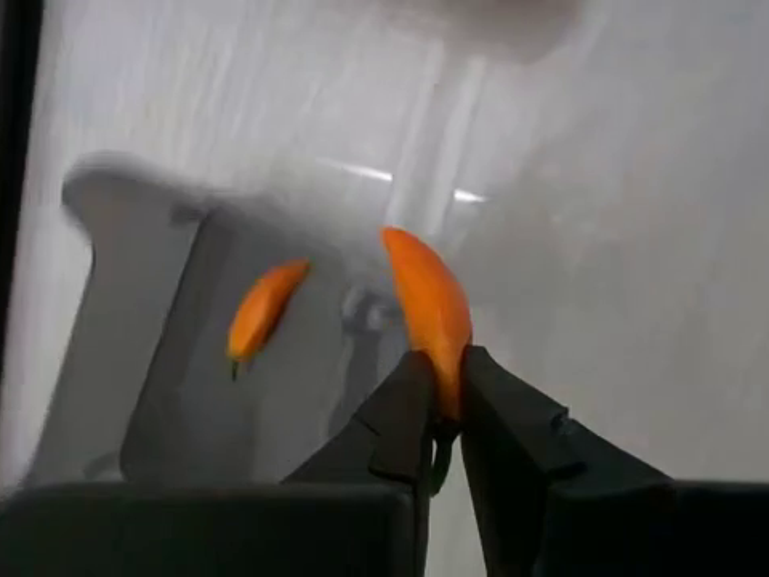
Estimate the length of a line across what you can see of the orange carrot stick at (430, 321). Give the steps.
Real span ≈ 1.4 cm
Edges: (406, 328), (468, 311)
Apparent span = √((468 - 406)² + (328 - 311)²) = 64 px
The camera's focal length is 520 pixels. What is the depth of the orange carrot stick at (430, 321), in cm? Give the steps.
Depth = focal length · real span / apparent span = 520 · 1.4 / 64 = 11.4 cm
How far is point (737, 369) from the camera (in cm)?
21.7
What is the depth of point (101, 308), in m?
0.278
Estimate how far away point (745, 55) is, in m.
0.200
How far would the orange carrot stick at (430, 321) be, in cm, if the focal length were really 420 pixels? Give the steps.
Depth = focal length · real span / apparent span = 420 · 1.4 / 64 = 9.2 cm
